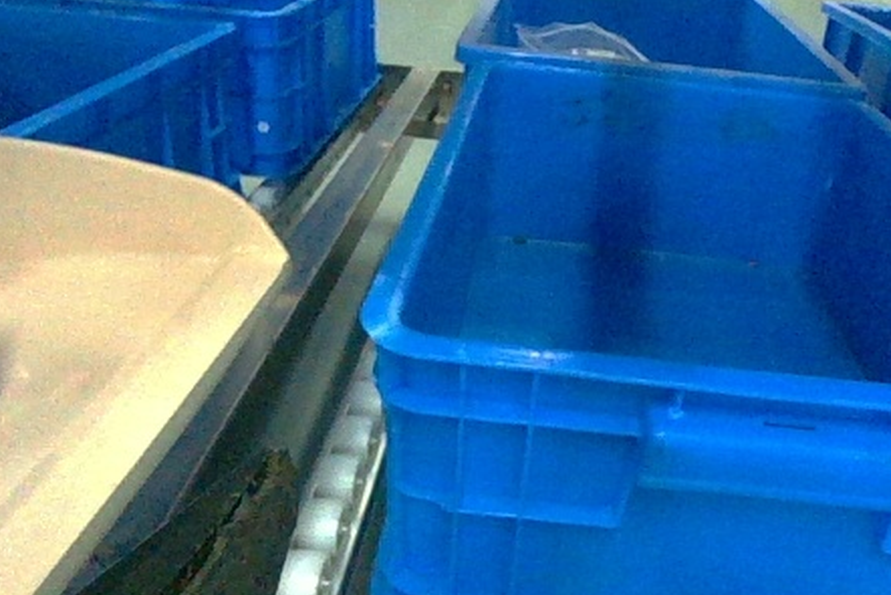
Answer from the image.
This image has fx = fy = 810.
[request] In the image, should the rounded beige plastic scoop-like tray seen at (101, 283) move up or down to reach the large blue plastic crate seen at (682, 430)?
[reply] Down
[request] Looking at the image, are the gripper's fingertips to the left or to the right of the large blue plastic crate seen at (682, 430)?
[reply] Left
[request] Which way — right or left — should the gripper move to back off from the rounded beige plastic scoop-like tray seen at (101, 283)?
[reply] Right
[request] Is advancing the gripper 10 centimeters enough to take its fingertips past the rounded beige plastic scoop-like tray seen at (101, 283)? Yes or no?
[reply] No
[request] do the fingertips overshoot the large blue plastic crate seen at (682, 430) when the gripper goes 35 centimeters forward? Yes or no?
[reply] Yes
